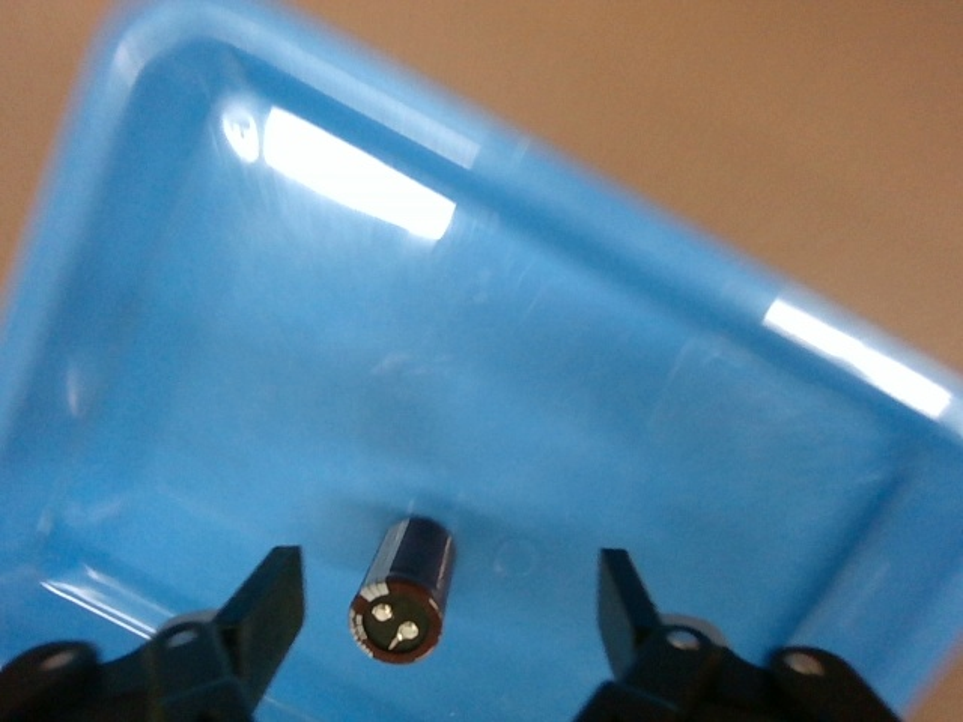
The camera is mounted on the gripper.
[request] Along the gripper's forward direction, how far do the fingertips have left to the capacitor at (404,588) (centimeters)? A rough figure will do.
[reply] roughly 1 cm
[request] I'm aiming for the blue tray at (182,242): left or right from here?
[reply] left
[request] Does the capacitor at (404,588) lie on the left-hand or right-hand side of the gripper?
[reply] left
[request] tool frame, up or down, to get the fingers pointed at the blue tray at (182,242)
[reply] up
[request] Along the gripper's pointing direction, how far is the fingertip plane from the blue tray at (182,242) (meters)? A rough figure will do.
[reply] roughly 0.05 m
